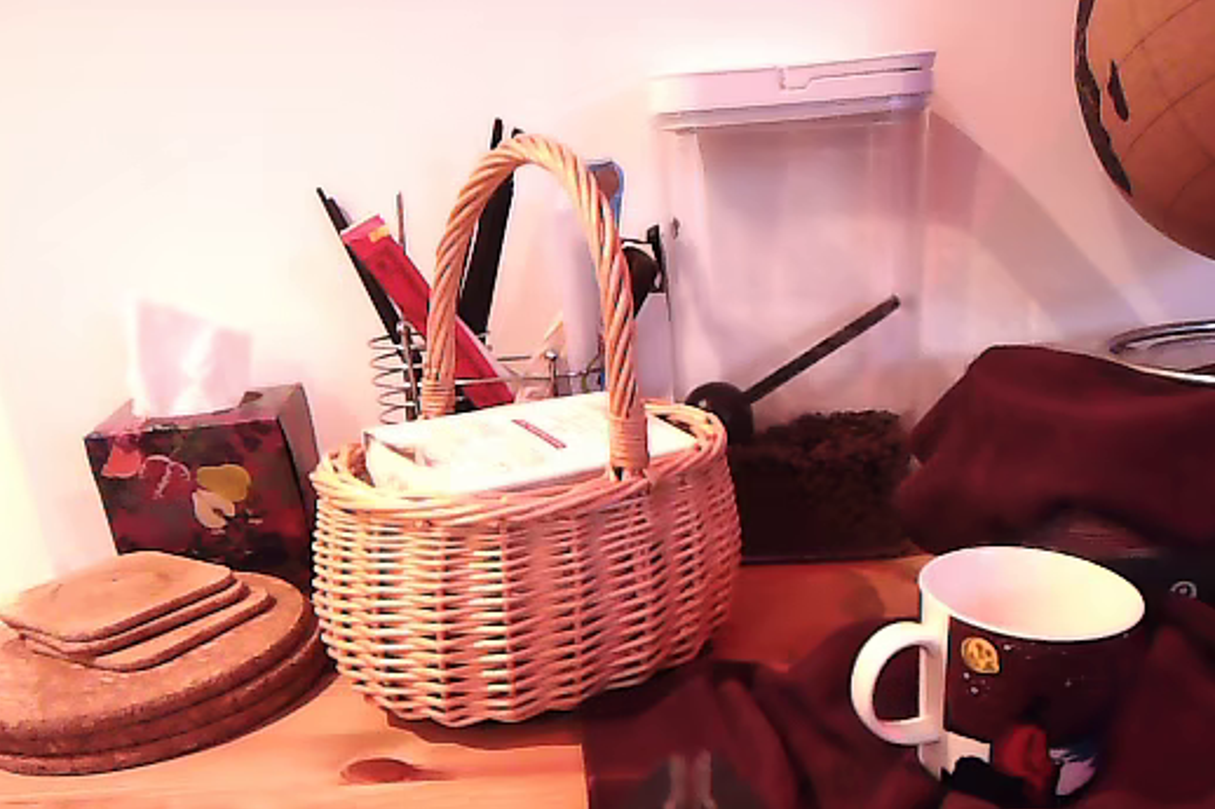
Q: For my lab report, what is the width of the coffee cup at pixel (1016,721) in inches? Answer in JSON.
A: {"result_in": 3.4}
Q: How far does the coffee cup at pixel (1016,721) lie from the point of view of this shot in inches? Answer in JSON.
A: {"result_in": 15.6}
